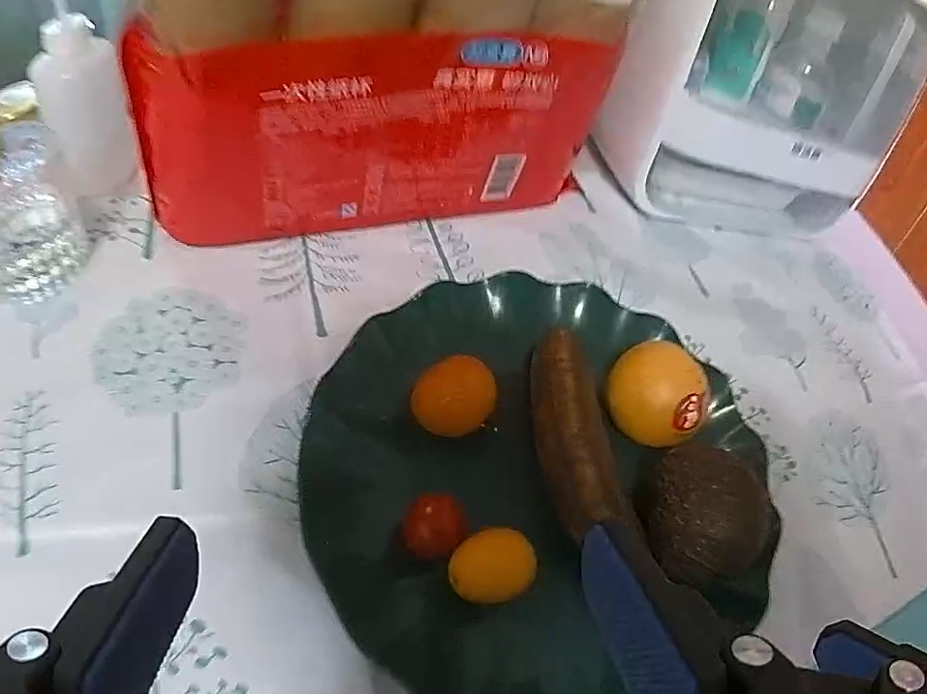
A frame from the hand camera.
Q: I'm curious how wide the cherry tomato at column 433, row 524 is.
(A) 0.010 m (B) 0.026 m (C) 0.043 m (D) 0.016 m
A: B
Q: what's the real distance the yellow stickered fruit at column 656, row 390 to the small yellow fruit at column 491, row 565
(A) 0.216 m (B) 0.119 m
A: B
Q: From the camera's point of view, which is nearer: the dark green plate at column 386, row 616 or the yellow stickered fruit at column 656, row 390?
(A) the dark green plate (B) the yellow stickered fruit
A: A
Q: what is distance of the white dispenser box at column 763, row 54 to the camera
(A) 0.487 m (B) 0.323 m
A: B
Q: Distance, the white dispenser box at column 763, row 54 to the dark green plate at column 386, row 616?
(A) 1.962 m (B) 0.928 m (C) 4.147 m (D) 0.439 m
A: D
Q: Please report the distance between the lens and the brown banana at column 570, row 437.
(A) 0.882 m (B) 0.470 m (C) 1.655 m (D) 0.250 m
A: D
